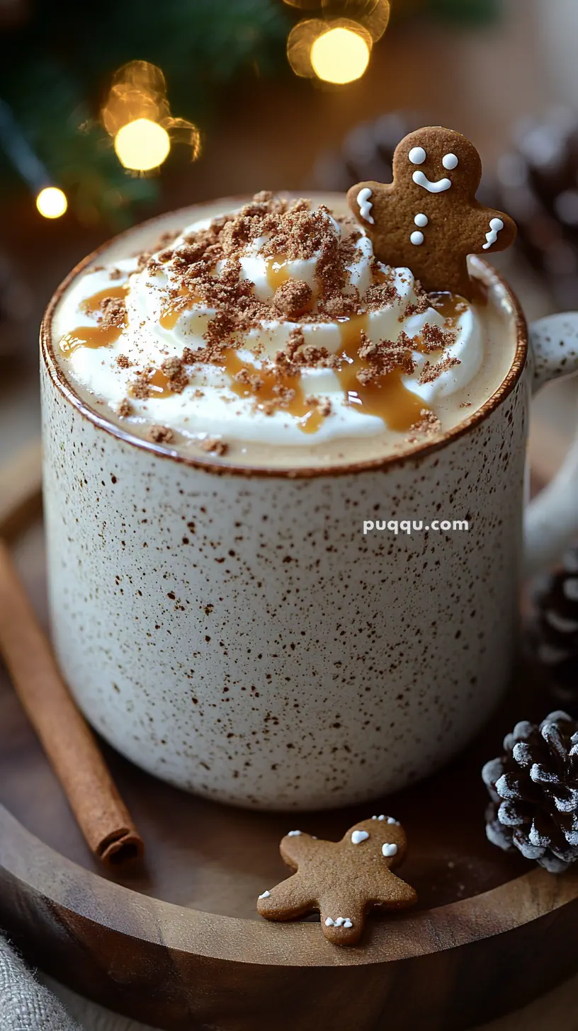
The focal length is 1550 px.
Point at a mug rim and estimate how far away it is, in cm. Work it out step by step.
Location: (275, 471)
Edges: (43, 364), (510, 393)
Size in the image = √((510 - 43)² + (393 - 364)²) = 468 px
Actual size ≈ 8.4 cm
Distance from the camera = focal length · actual size / size in the image = 1550 · 8.4 / 468 = 27.8 cm
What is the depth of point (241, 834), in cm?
31.5
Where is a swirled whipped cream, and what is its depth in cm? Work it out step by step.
Location: (270, 337)
Edges: (56, 325), (483, 350)
Size in the image = √((483 - 56)² + (350 - 325)²) = 428 px
Actual size ≈ 7.9 cm
Distance from the camera = focal length · actual size / size in the image = 1550 · 7.9 / 428 = 28.6 cm
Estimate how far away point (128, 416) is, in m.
0.280
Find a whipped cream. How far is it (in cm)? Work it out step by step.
Location: (256, 348)
Edges: (58, 335), (482, 348)
Size in the image = √((482 - 58)² + (348 - 335)²) = 424 px
Actual size ≈ 7.8 cm
Distance from the camera = focal length · actual size / size in the image = 1550 · 7.8 / 424 = 28.5 cm
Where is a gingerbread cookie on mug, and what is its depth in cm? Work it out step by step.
Location: (431, 210)
Edges: (409, 136), (460, 295)
Size in the image = √((460 - 409)² + (295 - 136)²) = 167 px
Actual size ≈ 3.2 cm
Distance from the camera = focal length · actual size / size in the image = 1550 · 3.2 / 167 = 29.7 cm
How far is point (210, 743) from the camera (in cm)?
30.4
